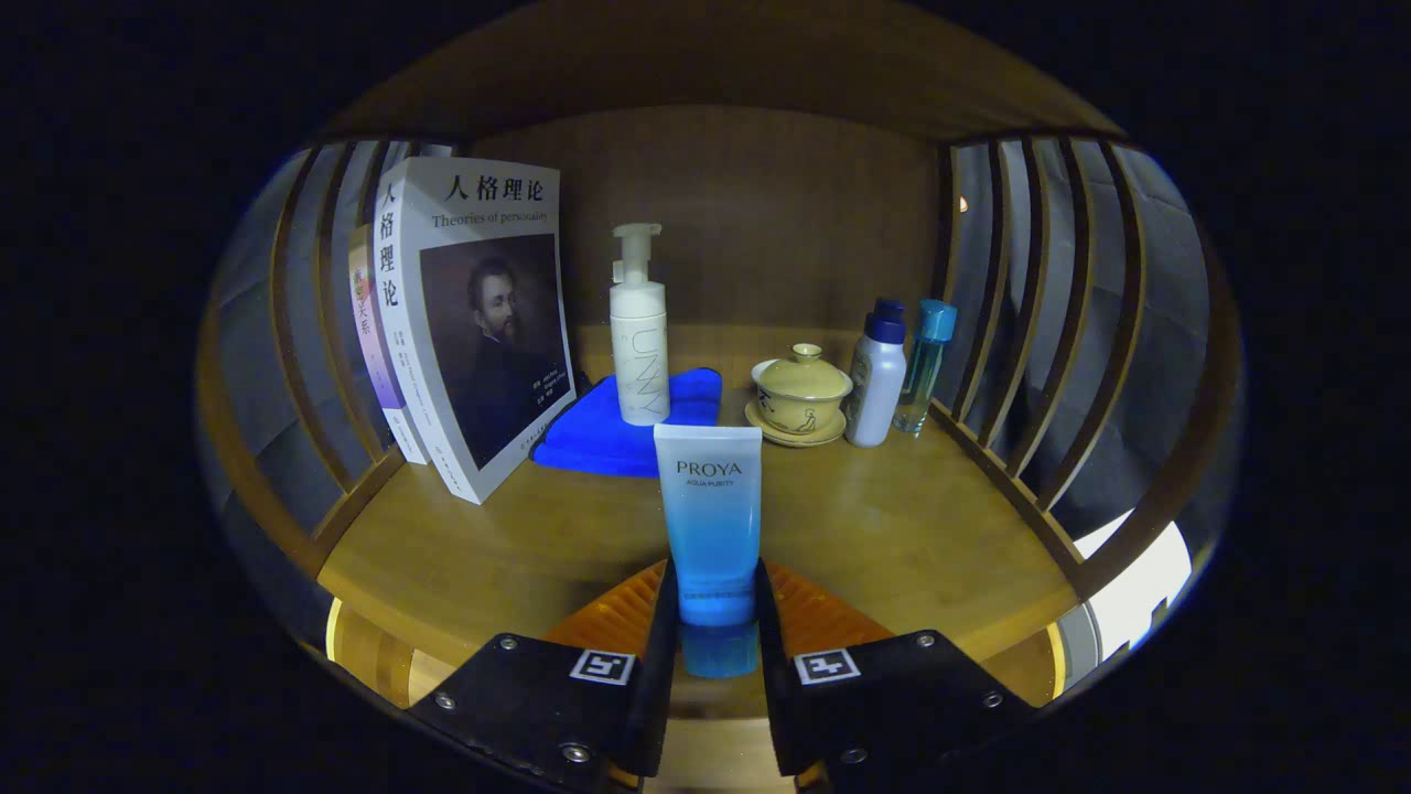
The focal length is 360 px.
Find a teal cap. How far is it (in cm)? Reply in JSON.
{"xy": [937, 320], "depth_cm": 24.8}
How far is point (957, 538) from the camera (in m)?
0.188
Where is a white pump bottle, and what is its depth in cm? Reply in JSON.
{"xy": [639, 336], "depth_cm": 24.8}
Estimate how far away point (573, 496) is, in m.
0.229
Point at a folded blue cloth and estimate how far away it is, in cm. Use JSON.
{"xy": [616, 430], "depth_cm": 26.7}
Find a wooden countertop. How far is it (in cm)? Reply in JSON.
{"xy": [903, 539], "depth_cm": 19.4}
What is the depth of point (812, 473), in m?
0.258
